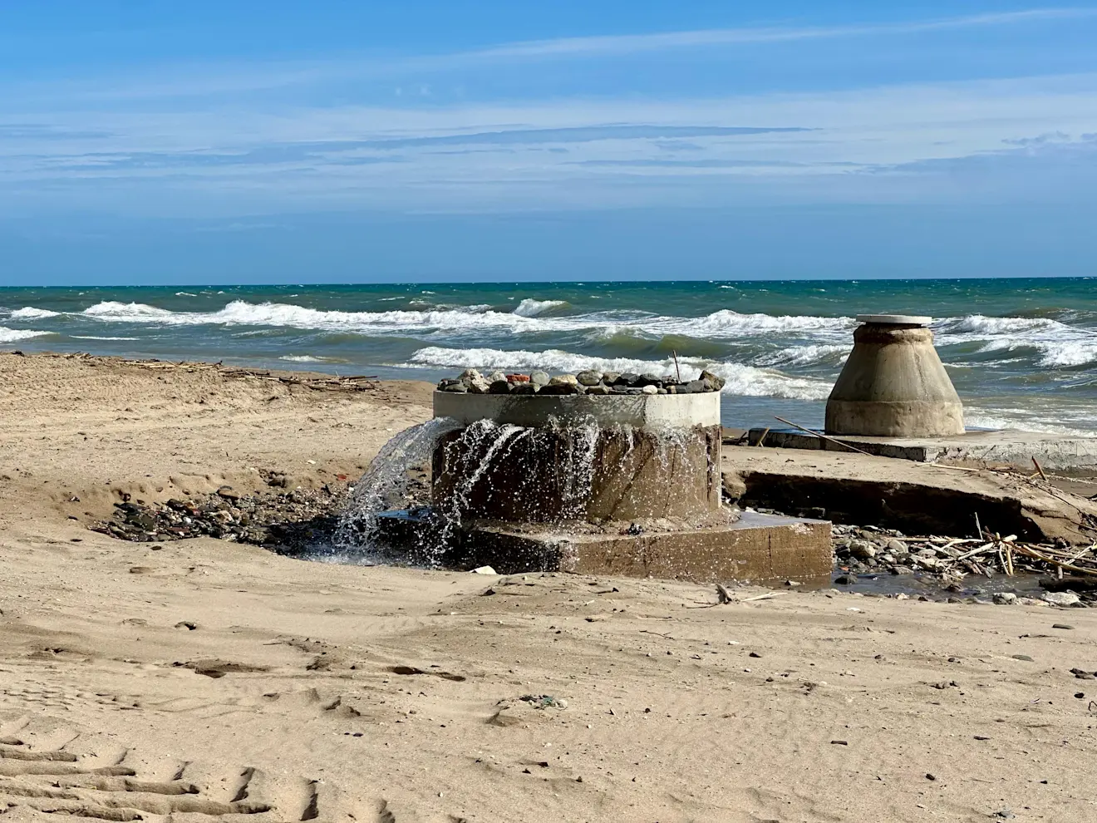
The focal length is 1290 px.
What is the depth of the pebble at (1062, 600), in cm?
698.0
